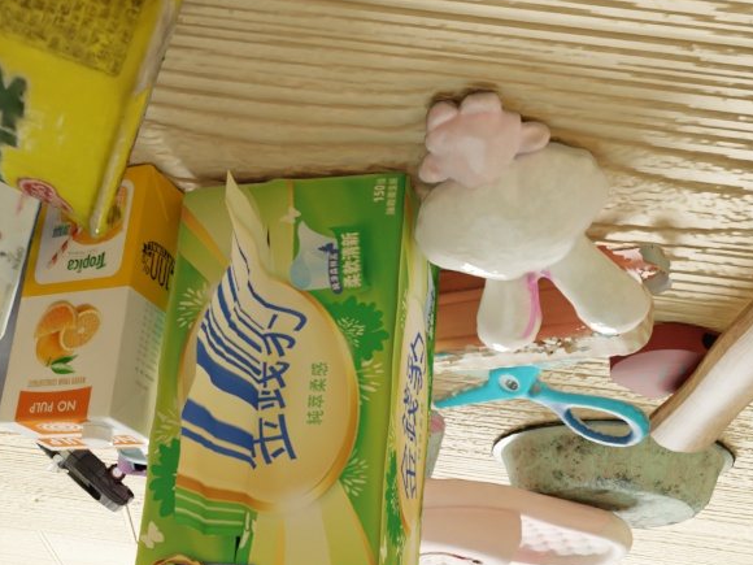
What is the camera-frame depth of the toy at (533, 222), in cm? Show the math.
Edges: (494, 92), (494, 350)
Physical size across the view ≈ 10.1 cm
Size in pixels = 350 - 92 = 258 px
Focal length ≈ 1190 px
Distance = focal length · physical size / size in pixels = 1190 · 10.1 / 258 = 46.6 cm
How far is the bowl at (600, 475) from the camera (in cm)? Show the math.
Edges: (495, 443), (728, 469)
Physical size across the view ≈ 15.9 cm
Size in pixels = √((728 - 495)² + (469 - 443)²) = 234 px
Distance = focal length · physical size / size in pixels = 1190 · 15.9 / 234 = 80.9 cm
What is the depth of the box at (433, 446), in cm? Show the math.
Edges: (115, 475), (444, 432)
Physical size across the view ≈ 22.6 cm
Size in pixels = √((444 - 115)² + (475 - 432)²) = 332 px
Distance = focal length · physical size / size in pixels = 1190 · 22.6 / 332 = 81.0 cm
